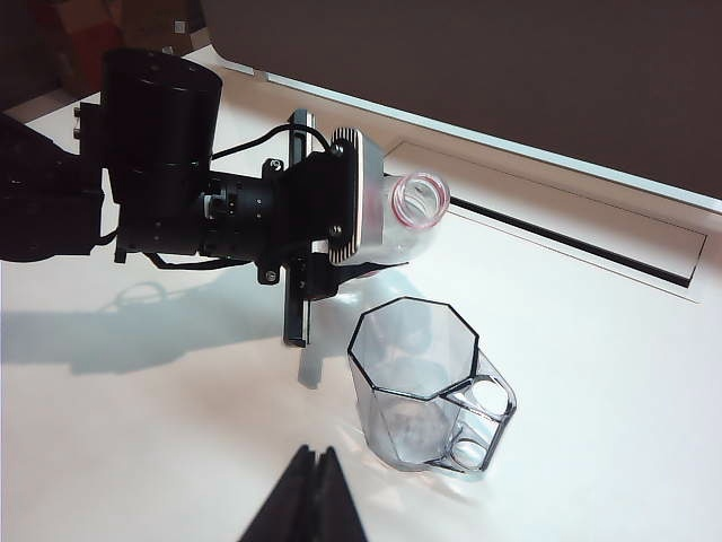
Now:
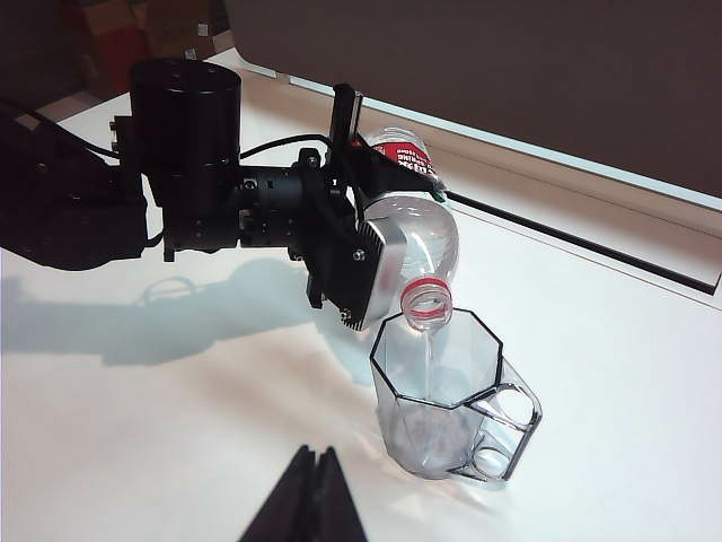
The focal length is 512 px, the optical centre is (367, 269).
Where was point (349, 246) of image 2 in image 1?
moved
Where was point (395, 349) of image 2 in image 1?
[373, 342]
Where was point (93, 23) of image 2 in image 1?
[67, 20]
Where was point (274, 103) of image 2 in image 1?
[252, 100]
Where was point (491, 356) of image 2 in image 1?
[467, 347]
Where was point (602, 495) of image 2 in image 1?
[578, 483]
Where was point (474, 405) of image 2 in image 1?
[450, 397]
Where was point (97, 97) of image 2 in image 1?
[71, 95]
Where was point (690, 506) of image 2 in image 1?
[663, 492]
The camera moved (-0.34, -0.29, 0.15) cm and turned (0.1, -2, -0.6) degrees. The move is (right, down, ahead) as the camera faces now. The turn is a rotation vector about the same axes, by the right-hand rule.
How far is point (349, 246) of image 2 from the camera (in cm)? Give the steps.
Same point in image 1: it moved, so can't triangulate
Depth ≈ 31.0 cm
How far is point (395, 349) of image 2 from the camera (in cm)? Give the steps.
Same point in image 1: (373, 342)
Lens distortion: small
Corrected for the turn = (373, 342) rotated by (-0.1, 2, 0.6) degrees = (390, 343)
Parallax in y = 343 - 349 = -6 px, too small to triangulate
Depth ≈ 34.8 cm
